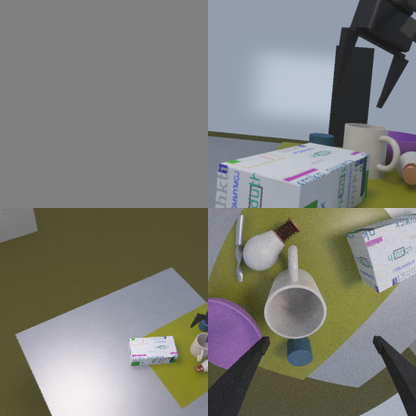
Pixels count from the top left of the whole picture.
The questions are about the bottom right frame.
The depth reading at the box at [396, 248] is 140 millimetres.
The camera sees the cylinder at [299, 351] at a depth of 227 millimetres.
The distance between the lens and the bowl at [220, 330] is 225 millimetres.
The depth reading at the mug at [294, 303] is 220 millimetres.
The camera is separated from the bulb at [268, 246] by 136 millimetres.
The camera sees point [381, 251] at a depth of 141 millimetres.
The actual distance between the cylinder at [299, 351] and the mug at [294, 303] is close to 84 millimetres.
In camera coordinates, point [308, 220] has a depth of 160 millimetres.
